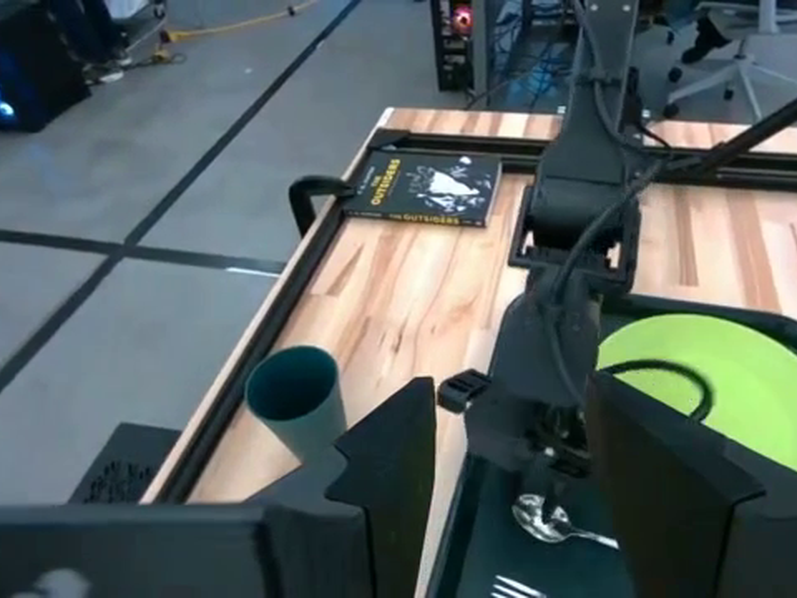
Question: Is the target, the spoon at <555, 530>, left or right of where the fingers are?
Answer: right

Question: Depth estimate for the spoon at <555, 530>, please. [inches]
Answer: 18.3 in

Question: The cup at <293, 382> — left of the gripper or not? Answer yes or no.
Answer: yes

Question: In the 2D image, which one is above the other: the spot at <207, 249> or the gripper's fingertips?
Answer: the spot at <207, 249>

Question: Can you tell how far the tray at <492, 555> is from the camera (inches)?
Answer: 18.0 in

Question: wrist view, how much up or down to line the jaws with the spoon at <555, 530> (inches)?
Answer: down 11.3 in

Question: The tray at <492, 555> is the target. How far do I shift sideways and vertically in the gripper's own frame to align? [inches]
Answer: right 0.7 in, down 11.8 in

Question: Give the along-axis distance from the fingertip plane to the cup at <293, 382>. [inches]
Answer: 14.0 in

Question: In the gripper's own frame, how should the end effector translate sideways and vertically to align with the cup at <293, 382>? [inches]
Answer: left 6.6 in, down 7.4 in

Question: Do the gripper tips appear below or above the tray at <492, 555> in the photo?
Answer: above

